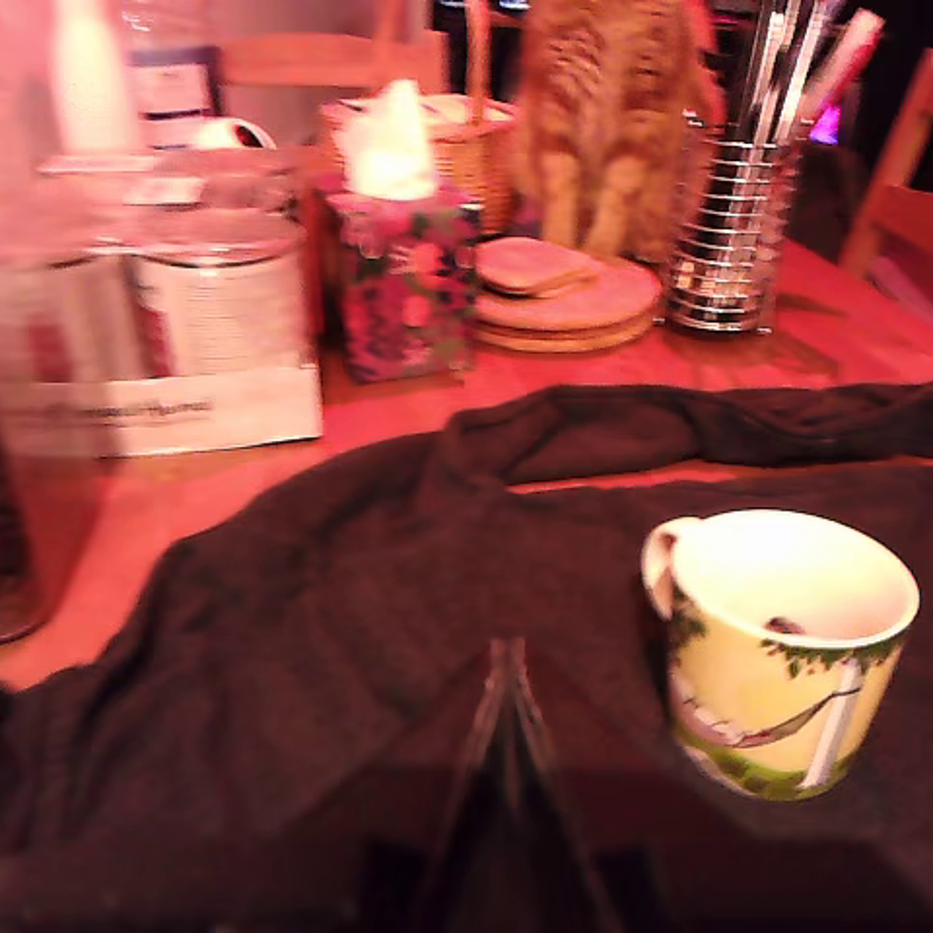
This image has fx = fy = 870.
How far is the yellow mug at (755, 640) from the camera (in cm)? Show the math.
Physical size ≈ 10.7 cm
Opposite edges: (704, 773), (804, 516)
Size in pixels = √((804 − 704)² + (773 − 516)²) = 276 px
Distance = focal length × physical size / size in pixels = 870 × 10.7 / 276 = 33.7 cm
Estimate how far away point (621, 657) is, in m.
0.390
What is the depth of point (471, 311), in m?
0.628
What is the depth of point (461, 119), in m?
0.838
